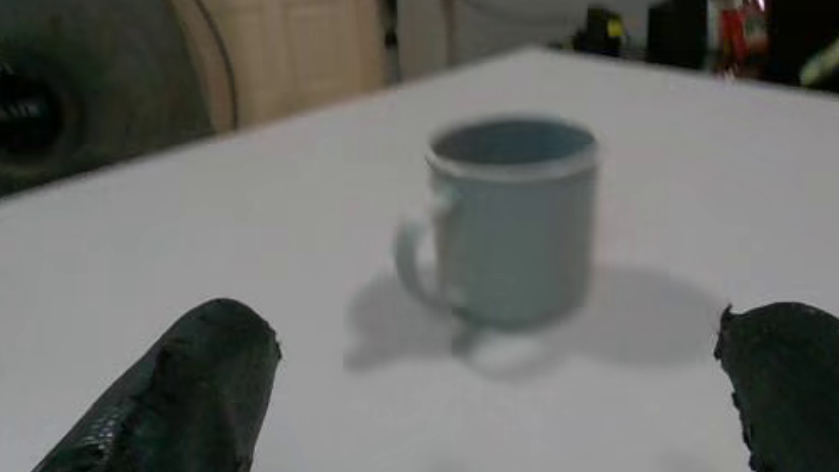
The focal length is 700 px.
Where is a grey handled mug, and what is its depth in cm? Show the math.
Position in the image: (512, 221)
Edges: (424, 215), (593, 228)
Size in the image = sqrt((593 - 424)**2 + (228 - 215)**2) = 169 px
Real size ~ 8.0 cm
Depth = focal length * real size / size in the image = 700 * 8.0 / 169 = 33.1 cm
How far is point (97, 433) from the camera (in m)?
0.065
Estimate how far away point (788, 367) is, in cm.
8.2
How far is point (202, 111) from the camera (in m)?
0.833
